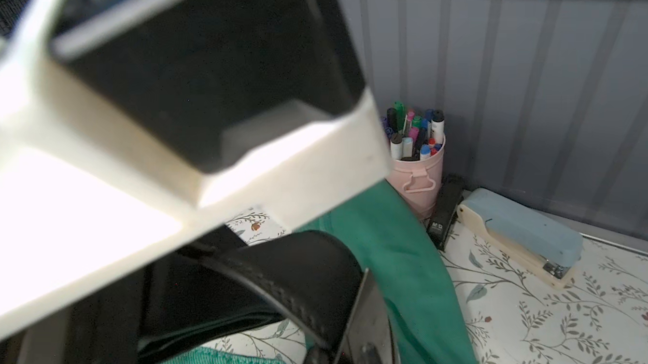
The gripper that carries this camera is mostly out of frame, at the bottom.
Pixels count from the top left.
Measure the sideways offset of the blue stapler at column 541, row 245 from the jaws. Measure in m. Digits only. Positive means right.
+0.228
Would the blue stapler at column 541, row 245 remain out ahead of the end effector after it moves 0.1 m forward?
yes
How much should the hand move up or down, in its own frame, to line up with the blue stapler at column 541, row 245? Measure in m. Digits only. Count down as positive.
+0.149
